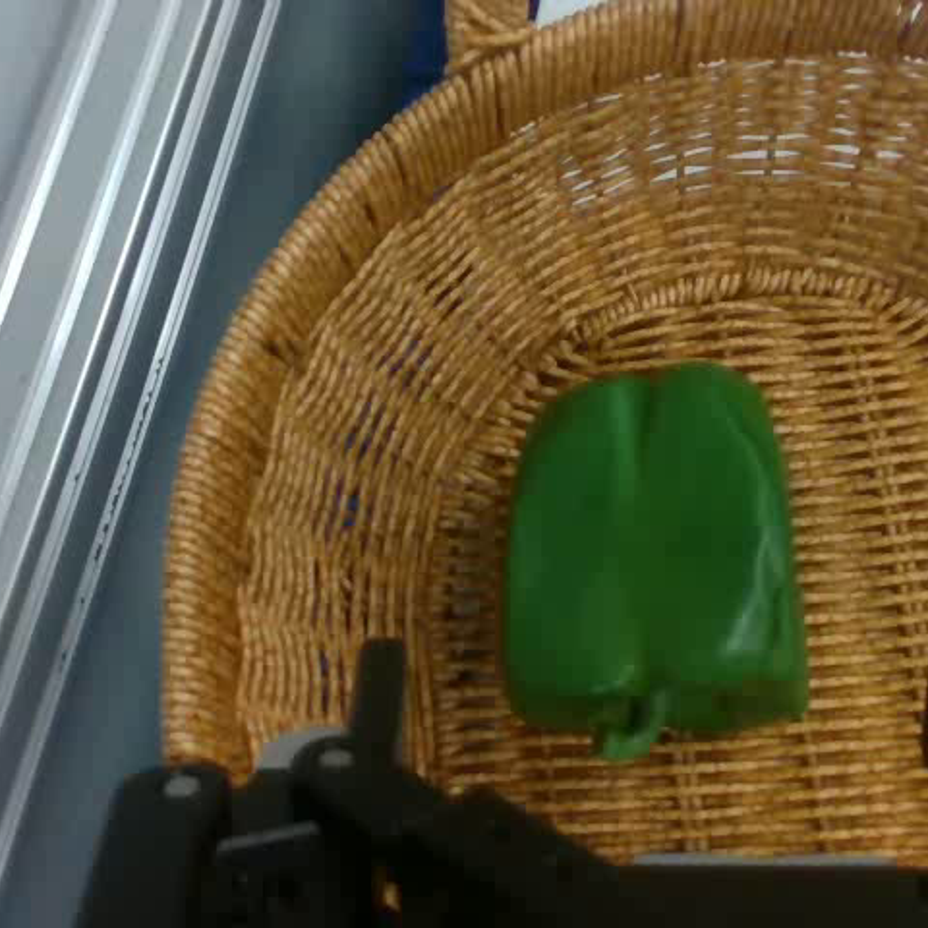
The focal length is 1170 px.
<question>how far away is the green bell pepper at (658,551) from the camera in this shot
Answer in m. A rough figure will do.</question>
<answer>Maybe 0.25 meters.</answer>
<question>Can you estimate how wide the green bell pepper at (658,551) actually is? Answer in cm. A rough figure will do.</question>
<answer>My estimate is 6 centimeters.</answer>
